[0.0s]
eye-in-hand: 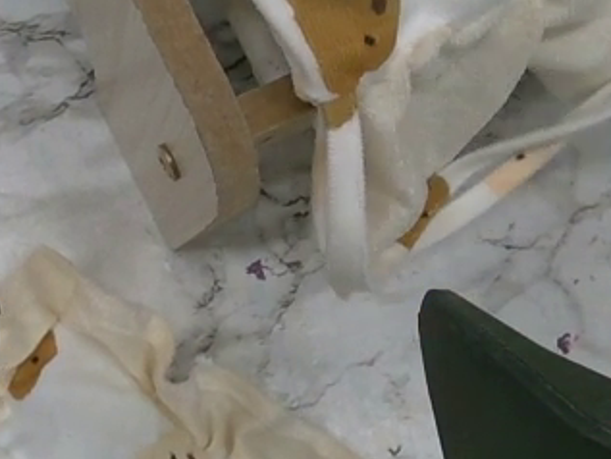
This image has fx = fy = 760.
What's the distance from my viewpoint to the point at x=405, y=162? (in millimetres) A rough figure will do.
231
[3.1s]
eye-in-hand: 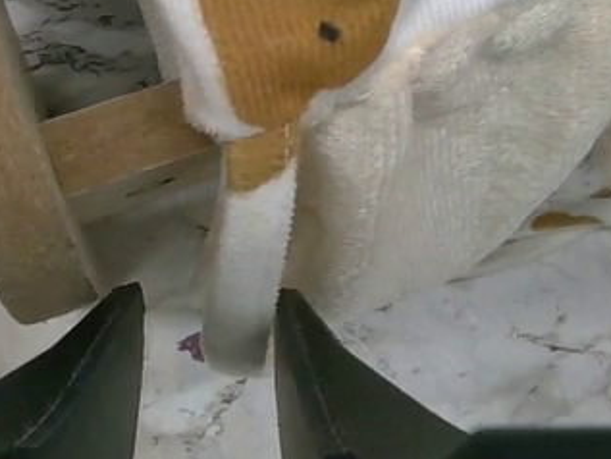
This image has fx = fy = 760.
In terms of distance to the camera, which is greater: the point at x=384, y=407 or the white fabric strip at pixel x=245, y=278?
white fabric strip at pixel x=245, y=278
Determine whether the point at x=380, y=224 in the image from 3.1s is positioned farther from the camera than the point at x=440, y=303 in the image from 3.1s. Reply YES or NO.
NO
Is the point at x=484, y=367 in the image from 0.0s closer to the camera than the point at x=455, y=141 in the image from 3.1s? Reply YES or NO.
YES
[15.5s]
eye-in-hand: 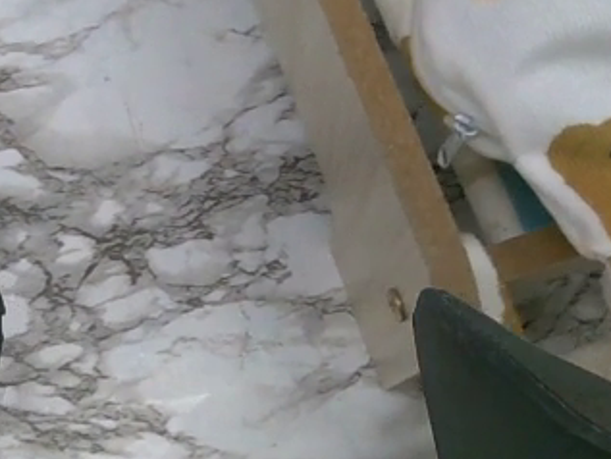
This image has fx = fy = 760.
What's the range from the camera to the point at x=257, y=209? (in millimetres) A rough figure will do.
372
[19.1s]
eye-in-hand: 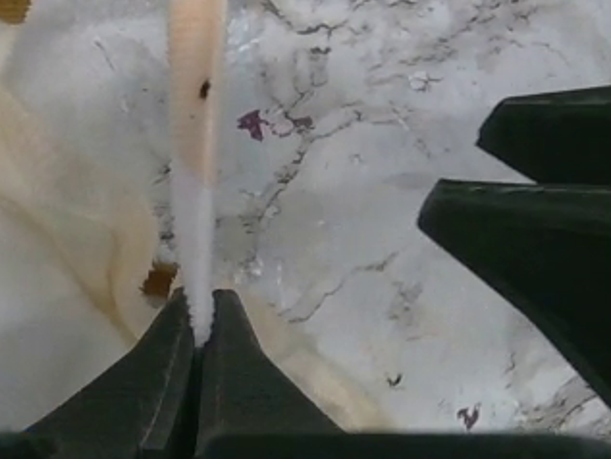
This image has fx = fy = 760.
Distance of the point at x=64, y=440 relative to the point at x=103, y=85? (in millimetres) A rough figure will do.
140
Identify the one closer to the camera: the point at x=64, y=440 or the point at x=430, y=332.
point at x=64, y=440
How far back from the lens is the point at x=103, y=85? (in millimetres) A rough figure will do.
198
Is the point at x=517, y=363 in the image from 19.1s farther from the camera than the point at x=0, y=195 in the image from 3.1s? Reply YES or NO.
YES
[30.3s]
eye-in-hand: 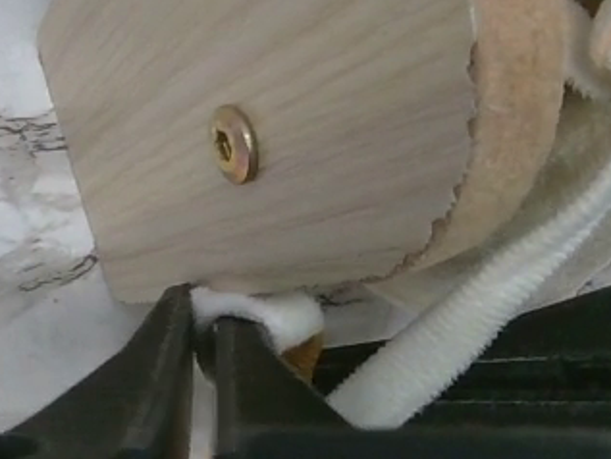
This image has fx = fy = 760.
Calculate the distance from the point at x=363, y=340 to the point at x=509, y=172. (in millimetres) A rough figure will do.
160
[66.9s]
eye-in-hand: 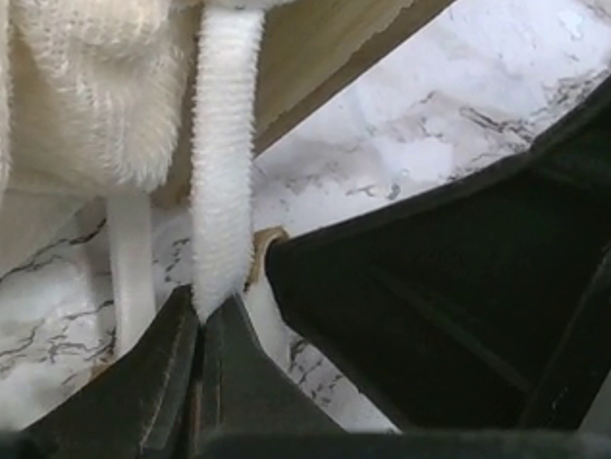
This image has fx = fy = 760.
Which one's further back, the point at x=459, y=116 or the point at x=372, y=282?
point at x=459, y=116
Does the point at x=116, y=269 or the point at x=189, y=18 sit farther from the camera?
point at x=116, y=269
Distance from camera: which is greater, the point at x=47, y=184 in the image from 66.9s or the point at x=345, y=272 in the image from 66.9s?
point at x=345, y=272 in the image from 66.9s
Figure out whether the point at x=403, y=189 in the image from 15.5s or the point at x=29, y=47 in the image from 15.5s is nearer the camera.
point at x=403, y=189 in the image from 15.5s
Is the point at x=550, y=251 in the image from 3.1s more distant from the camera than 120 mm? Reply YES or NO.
YES
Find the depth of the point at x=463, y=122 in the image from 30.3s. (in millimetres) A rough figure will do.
74
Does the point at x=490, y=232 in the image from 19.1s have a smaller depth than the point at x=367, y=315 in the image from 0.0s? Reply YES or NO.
YES
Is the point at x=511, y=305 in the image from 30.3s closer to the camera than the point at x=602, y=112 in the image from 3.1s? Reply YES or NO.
YES
